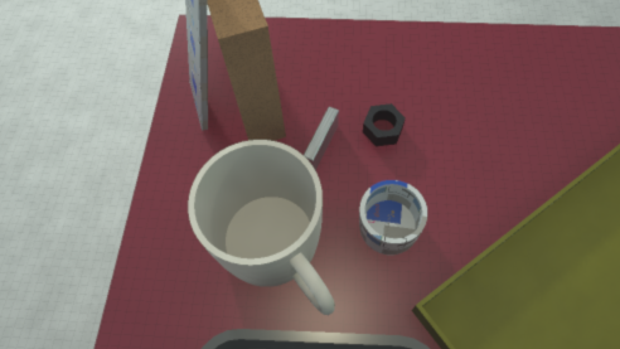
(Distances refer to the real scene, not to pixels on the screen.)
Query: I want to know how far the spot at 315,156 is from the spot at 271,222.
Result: Roughly 6 centimetres.
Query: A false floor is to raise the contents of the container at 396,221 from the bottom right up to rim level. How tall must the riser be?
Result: Roughly 3 centimetres.
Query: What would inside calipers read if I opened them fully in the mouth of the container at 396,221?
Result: Roughly 4 centimetres.
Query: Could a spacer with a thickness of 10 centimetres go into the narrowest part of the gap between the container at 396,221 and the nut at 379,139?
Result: No.
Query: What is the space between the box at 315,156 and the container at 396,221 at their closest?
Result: Roughly 5 centimetres.
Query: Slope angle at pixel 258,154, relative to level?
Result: Roughly 89 degrees.
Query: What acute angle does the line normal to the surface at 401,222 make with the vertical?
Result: Roughly 0 degrees.
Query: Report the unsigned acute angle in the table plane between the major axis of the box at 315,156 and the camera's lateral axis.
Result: Roughly 65 degrees.
